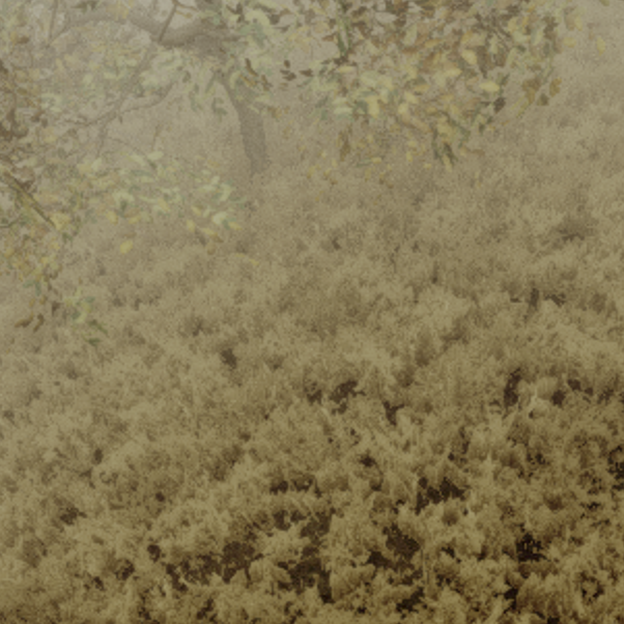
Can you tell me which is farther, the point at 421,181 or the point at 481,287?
the point at 421,181

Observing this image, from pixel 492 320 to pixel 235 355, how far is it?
8.77ft

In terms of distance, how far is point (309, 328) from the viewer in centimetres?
730

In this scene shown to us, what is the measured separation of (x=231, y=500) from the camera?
558 centimetres

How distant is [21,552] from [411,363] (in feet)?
13.3

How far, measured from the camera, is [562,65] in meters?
10.5

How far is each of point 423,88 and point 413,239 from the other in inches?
77.7

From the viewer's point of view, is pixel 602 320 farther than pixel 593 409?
Yes

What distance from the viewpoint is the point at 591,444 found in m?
5.24

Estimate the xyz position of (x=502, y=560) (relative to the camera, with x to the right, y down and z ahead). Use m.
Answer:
(1.37, 1.83, 4.81)

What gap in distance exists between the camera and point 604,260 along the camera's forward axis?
23.5 ft

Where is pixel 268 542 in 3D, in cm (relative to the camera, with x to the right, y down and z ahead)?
(-36, 192, 527)

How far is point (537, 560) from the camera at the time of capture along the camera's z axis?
512cm

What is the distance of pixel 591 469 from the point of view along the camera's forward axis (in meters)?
5.31

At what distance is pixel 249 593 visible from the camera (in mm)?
4685

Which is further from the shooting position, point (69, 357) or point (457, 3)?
point (69, 357)

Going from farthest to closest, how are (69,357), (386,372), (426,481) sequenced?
(69,357) > (386,372) > (426,481)

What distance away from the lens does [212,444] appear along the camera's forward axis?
6.06 metres

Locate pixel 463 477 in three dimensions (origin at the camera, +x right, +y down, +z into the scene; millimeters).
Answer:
(1251, 1431, 5664)

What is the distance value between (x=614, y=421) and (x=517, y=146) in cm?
533

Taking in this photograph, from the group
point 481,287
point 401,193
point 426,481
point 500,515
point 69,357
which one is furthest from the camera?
point 401,193

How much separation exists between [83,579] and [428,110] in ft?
17.0

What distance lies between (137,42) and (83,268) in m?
3.50
